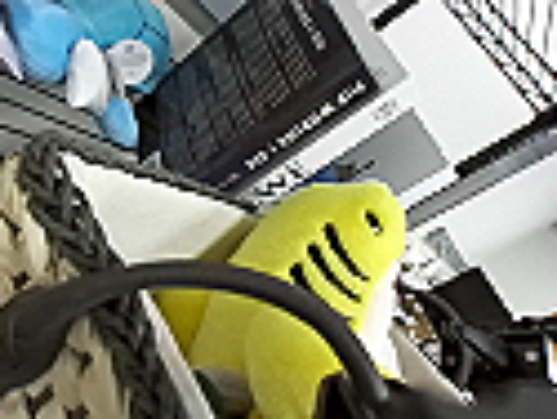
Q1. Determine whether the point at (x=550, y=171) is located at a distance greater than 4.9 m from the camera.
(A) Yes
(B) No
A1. B

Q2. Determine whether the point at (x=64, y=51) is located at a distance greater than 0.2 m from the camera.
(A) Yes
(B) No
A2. A

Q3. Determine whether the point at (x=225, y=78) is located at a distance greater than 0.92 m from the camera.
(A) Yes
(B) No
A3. B

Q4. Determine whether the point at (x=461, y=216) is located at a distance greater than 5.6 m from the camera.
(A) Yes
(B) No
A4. B

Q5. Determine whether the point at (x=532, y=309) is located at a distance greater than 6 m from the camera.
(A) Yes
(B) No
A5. B

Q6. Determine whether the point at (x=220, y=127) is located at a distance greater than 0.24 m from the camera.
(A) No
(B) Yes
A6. B

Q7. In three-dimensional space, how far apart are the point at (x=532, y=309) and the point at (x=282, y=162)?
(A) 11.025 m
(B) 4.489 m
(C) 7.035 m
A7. B

